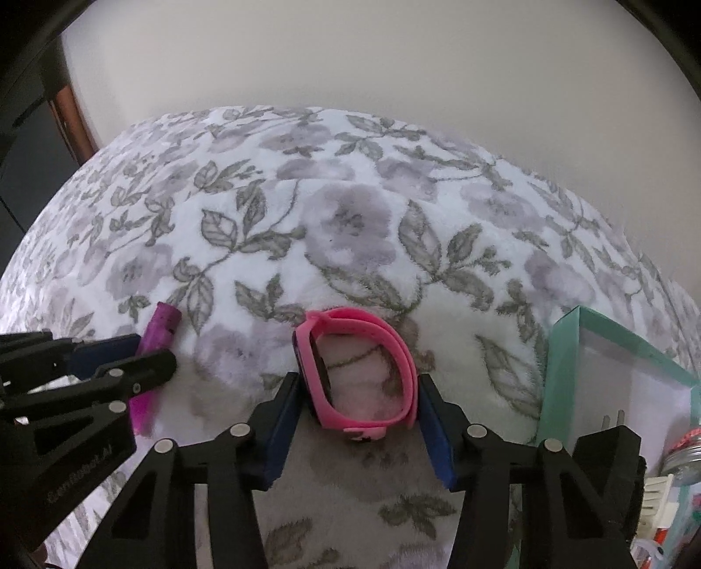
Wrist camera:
### I'm trying to figure out if pixel (254, 451) or pixel (339, 455) is closer to the camera. Which? Answer in a sentence.
Pixel (254, 451) sits closer.

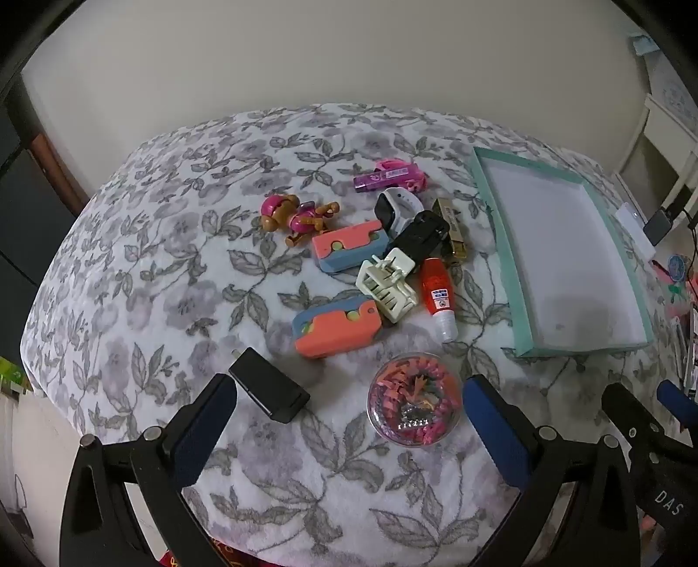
### I'm trying to figure out if pixel (389, 486) or pixel (147, 300) is closer to the camera. Which? Answer in a sentence.
Pixel (389, 486) sits closer.

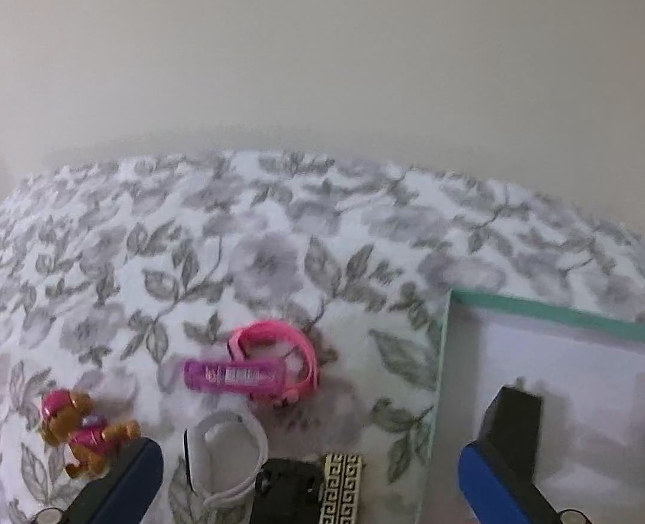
### I'm trying to figure out if pixel (212, 475) or pixel (119, 90) is closer to the camera. Which? Answer in a sentence.
Pixel (212, 475) sits closer.

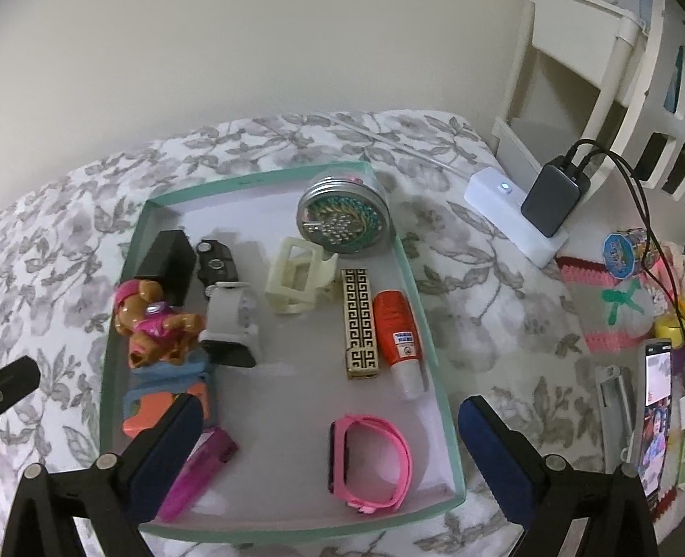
### I'm trying to figure out if pixel (268, 489) or pixel (490, 338) is closer to the camera. Which? Answer in a sentence.
Pixel (268, 489) sits closer.

